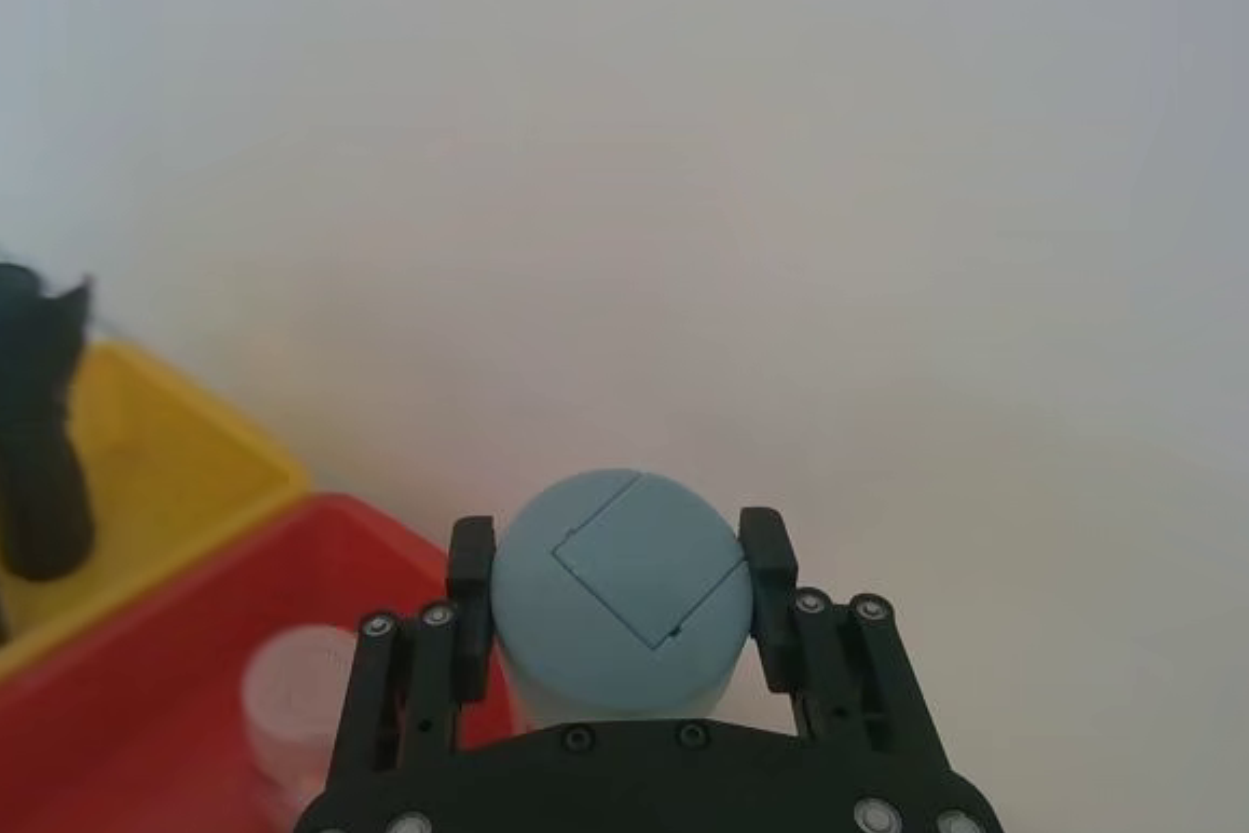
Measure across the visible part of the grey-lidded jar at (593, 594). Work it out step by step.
Actual size ≈ 4.6 cm
Opposite edges: (492, 597), (751, 590)
Apparent size = √((751 - 492)² + (597 - 590)²) = 259 px
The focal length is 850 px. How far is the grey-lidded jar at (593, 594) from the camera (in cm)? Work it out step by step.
Depth = focal length · actual size / apparent size = 850 · 4.6 / 259 = 15.1 cm
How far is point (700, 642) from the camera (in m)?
0.146
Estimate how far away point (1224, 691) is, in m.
0.264
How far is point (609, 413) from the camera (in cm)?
38.2
